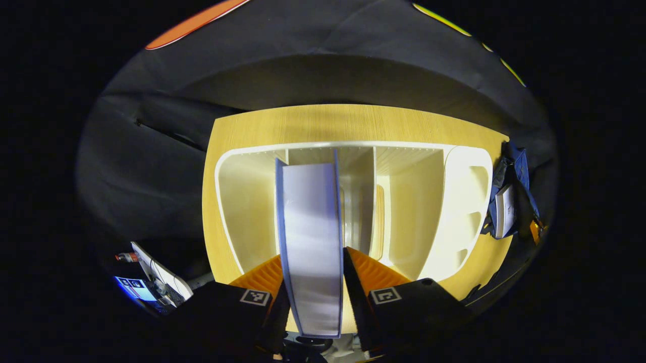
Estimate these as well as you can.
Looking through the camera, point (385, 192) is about 28 cm away.
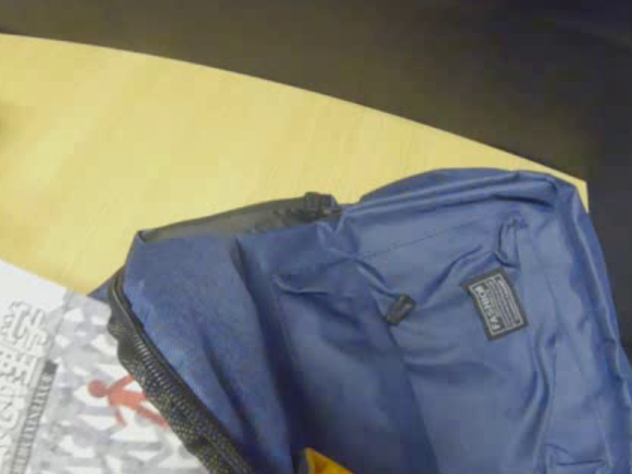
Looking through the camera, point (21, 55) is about 52 cm away.
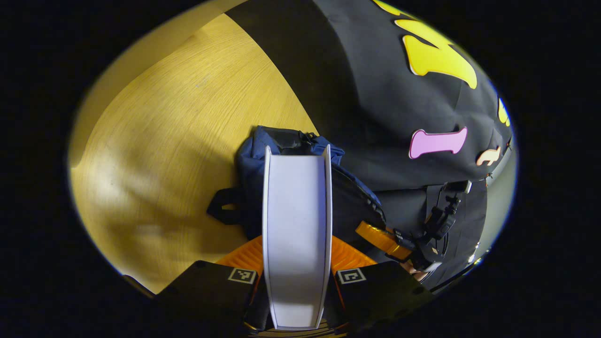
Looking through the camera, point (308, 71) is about 27 cm away.
